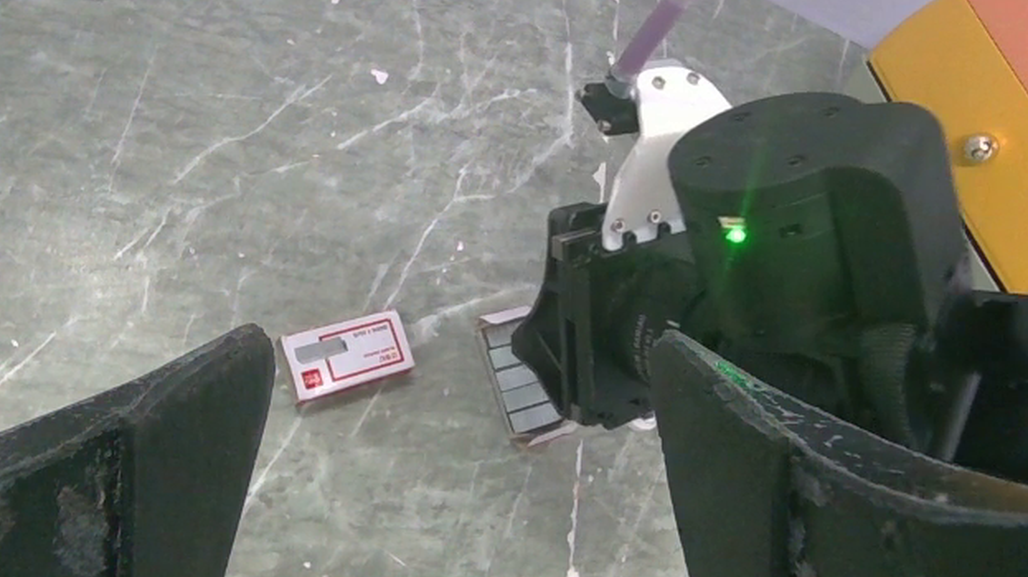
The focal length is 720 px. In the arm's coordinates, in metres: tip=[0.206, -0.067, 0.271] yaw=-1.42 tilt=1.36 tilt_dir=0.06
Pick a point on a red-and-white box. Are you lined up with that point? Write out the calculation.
Red-and-white box: pixel (352, 353)
Going straight down, the gripper lands at: (273, 498)
Offset right in the image ≈ 0.029 m
Offset up in the image ≈ 0.079 m
Image right, in the arm's axes = (cos(yaw), sin(yaw)) = (cos(-1.42), sin(-1.42)) = (0.150, -0.989)
Image up, in the arm's axes = (-sin(yaw), cos(yaw)) = (0.989, 0.150)
Move = offset right × image right + offset up × image up = 0.029 × (0.150, -0.989) + 0.079 × (0.989, 0.150) = (0.082, -0.017) m
Goal = tip + move = (0.206, -0.067) + (0.082, -0.017) = (0.288, -0.084) m
Distance to move = √(0.082² + (-0.017)²) = 0.084 m
Lined up (within 0.02 m)? 0.084 ≥ 0.02, so no
